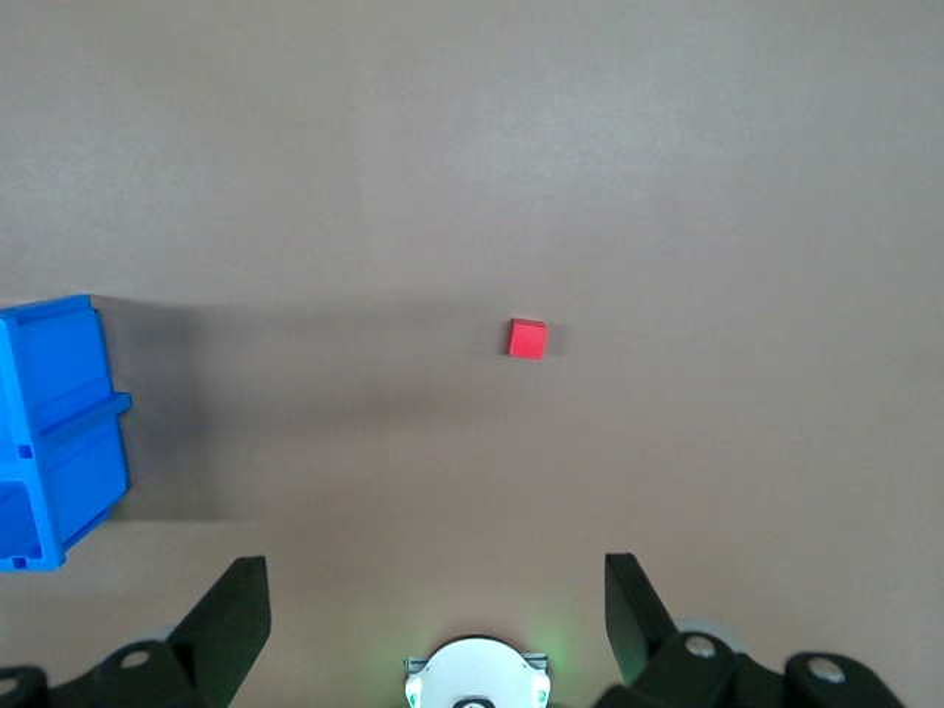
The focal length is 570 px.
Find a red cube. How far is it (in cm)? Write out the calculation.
Position in the image: (528, 335)
Endpoints: (526, 357), (529, 320)
Size in pixels = √((529 - 526)² + (357 - 320)²) = 37 px
Actual size ≈ 3.9 cm
Distance from the camera = focal length × actual size / size in pixels = 570 × 3.9 / 37 = 60.1 cm
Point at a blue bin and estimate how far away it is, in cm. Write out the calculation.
Position in the image: (64, 471)
Endpoints: (65, 298), (65, 558)
Size in pixels = 558 - 298 = 260 px
Actual size ≈ 26.4 cm
Distance from the camera = focal length × actual size / size in pixels = 570 × 26.4 / 260 = 57.9 cm
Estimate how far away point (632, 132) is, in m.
0.582
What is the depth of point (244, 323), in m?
0.638
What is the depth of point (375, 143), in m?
0.589
